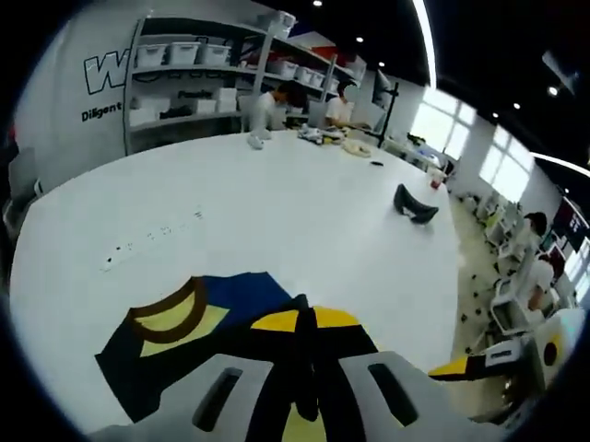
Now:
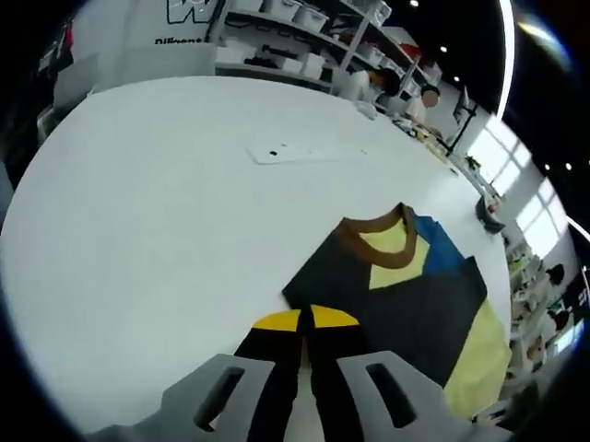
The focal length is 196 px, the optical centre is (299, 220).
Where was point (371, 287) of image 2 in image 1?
[141, 356]
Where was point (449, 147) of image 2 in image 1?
[380, 136]
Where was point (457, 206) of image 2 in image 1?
[350, 218]
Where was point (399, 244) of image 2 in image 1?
[178, 320]
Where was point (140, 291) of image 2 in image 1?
out of view
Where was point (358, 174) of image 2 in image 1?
[172, 252]
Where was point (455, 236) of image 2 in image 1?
[312, 274]
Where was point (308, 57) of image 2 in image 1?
[220, 93]
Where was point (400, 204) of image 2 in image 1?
[192, 279]
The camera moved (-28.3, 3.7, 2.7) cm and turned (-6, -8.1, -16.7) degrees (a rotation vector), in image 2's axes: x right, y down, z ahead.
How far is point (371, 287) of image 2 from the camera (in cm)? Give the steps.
Match in image 1: (141, 356)
Lens distortion: too large to triangulate
Depth ≈ 15.8 cm
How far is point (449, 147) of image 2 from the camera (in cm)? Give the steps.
Match in image 1: (380, 136)
Lens distortion: too large to triangulate
Depth ≈ 152.6 cm
